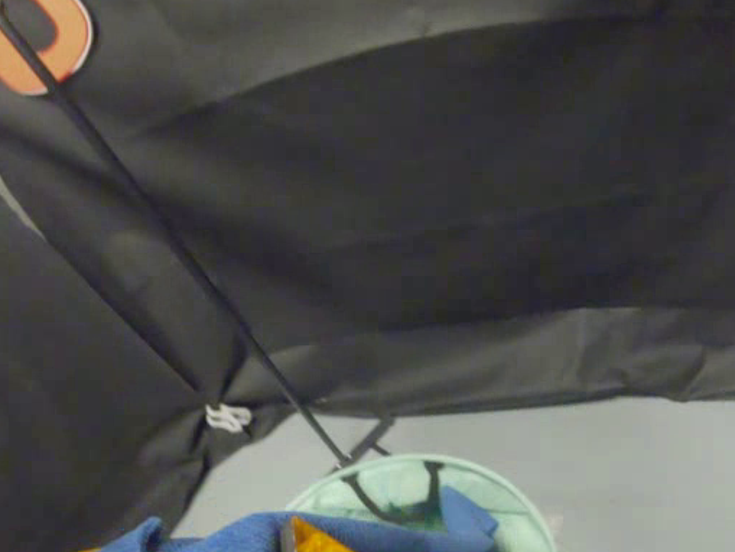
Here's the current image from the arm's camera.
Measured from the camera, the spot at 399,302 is 83 centimetres away.
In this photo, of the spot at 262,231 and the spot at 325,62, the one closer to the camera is the spot at 325,62.
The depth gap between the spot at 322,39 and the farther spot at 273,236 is 22 centimetres.
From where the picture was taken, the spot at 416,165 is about 63 centimetres away.
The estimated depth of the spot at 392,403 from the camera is 98 centimetres.
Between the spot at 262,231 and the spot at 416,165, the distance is 27 centimetres.
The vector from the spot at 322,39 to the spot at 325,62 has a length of 4 centimetres.
